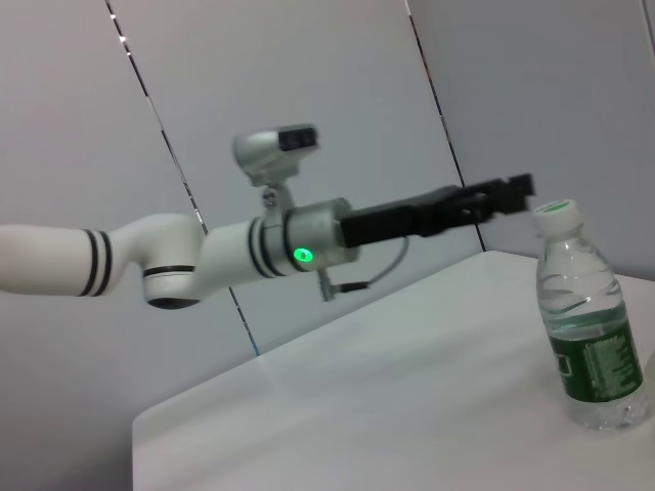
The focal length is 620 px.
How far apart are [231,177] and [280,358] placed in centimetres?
26.1

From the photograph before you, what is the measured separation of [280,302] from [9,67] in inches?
18.04

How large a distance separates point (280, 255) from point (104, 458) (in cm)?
50.1

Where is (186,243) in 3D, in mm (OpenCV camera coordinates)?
(-136, -3, 573)

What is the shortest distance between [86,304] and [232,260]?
358mm

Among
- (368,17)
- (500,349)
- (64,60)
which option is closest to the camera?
(500,349)

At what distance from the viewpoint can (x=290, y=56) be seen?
0.86m

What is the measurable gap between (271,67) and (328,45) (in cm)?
8.7

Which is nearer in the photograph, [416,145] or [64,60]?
[64,60]

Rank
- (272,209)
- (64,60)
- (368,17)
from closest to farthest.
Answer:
1. (272,209)
2. (64,60)
3. (368,17)

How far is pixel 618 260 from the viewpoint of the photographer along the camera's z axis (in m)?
0.75

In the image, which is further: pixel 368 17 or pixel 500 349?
pixel 368 17

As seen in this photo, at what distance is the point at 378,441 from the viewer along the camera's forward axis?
583 millimetres

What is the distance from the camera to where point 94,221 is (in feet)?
2.66

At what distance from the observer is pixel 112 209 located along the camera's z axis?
2.673ft

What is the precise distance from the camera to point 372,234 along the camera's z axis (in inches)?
20.02

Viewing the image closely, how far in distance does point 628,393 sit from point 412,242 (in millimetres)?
518

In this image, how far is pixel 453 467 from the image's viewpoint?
507 millimetres

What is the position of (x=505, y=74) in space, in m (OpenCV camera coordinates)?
(0.214, -0.217, 0.782)

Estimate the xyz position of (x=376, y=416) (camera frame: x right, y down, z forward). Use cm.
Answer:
(4.2, 17.1, 62.5)

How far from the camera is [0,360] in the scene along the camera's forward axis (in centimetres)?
79.1

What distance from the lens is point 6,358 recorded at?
2.603 feet

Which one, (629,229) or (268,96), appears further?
(268,96)
